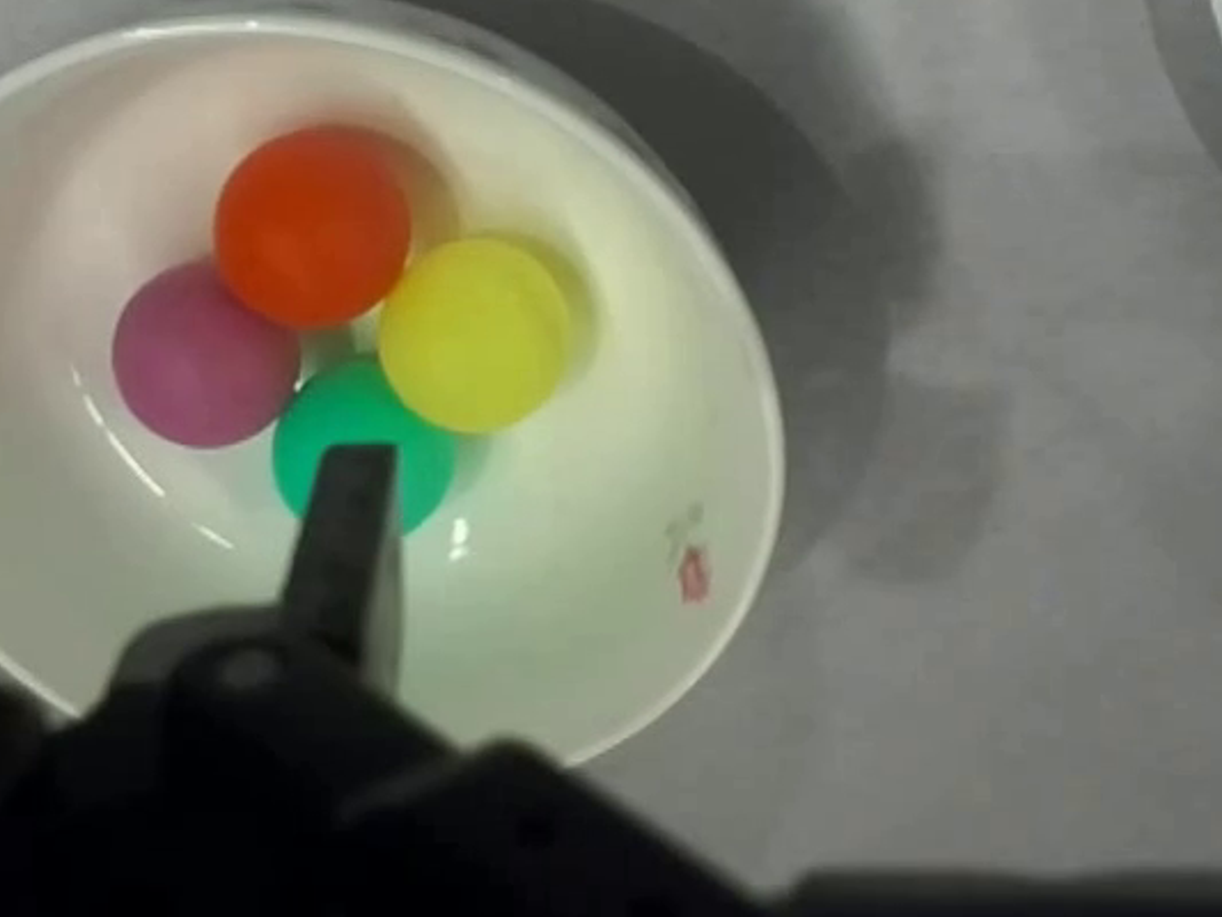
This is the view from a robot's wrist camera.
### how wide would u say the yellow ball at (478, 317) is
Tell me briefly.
The true width of the yellow ball at (478, 317) is 0.040 metres.

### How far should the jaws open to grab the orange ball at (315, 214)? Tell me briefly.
Edge to edge, the orange ball at (315, 214) spans 0.039 metres.

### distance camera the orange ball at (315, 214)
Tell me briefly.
The z-distance from the camera to the orange ball at (315, 214) is 0.332 metres.

